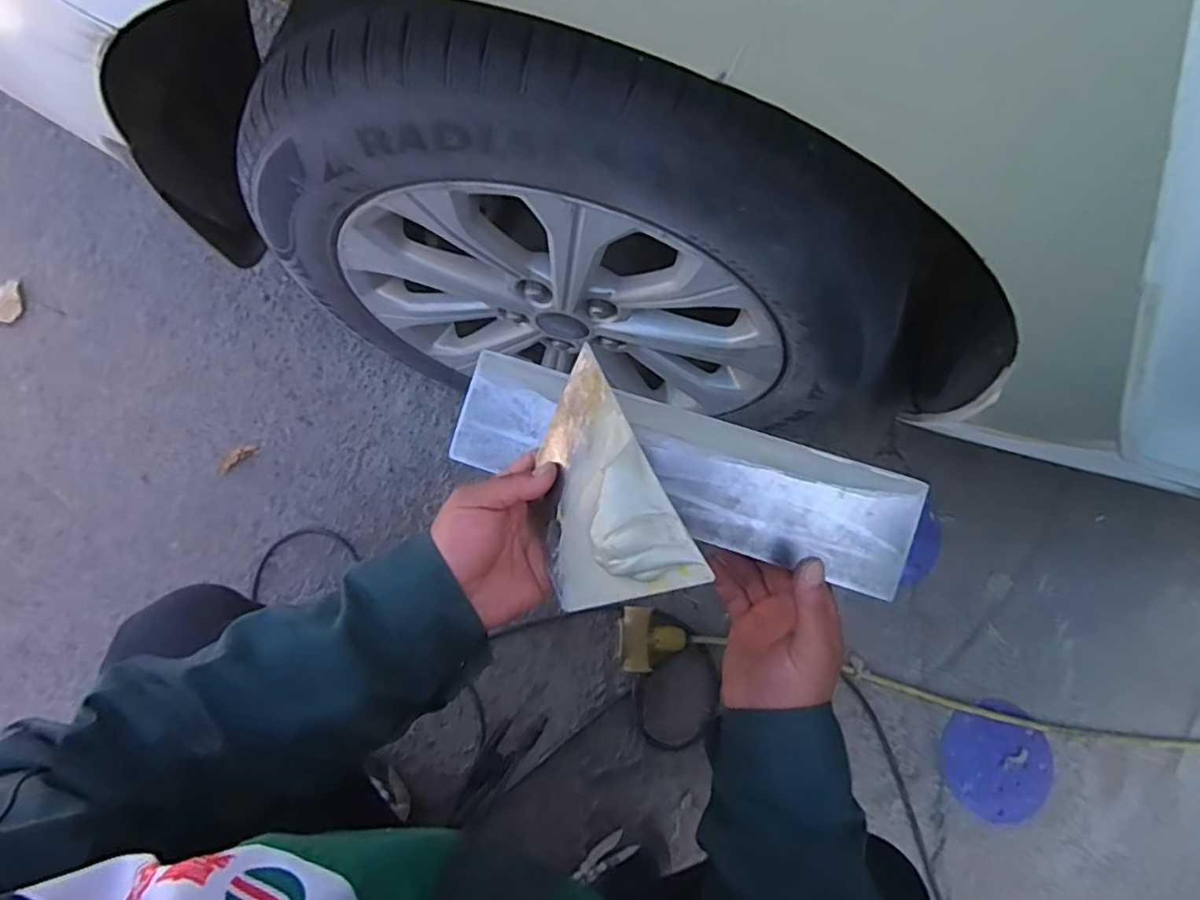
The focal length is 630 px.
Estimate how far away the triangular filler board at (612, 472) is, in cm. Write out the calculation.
Opposite edges: (583, 345), (712, 582)
Real size ≈ 16.8 cm
Size in the image = √((712 - 583)² + (582 - 345)²) = 270 px
Distance from the camera = focal length × real size / size in the image = 630 × 16.8 / 270 = 39.2 cm
